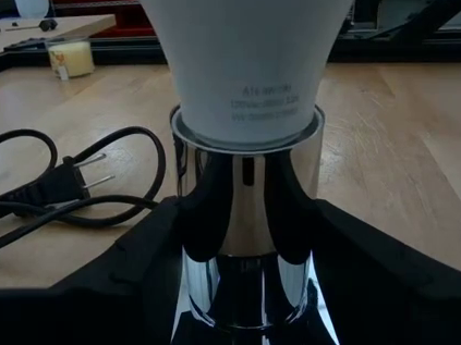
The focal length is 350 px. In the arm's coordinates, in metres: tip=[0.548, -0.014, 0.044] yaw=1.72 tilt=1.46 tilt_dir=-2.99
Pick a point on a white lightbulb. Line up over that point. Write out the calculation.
White lightbulb: pixel (247, 11)
Spot straight below the gripper: (248, 318)
Offset right in the image ≈ -0.002 m
Offset up in the image ≈ -0.024 m (measured in the arm's xy plane; from this camera angle, the point appears above the landing spot)
Image right, in the arm's axes = (cos(yaw), sin(yaw)) = (cos(1.72), sin(1.72)) = (-0.149, 0.989)
Image up, in the arm's axes = (-sin(yaw), cos(yaw)) = (-0.989, -0.149)
Move = offset right × image right + offset up × image up = -0.002 × (-0.149, 0.989) + (-0.024) × (-0.989, -0.149) = (0.024, 0.002) m
New position = tip + move = (0.548, -0.014) + (0.024, 0.002) = (0.572, -0.012) m
Length of the move = √(0.024² + 0.002²) = 0.024 m
Lined up before the move (within 0.02 m)? 0.024 ≥ 0.02, so no
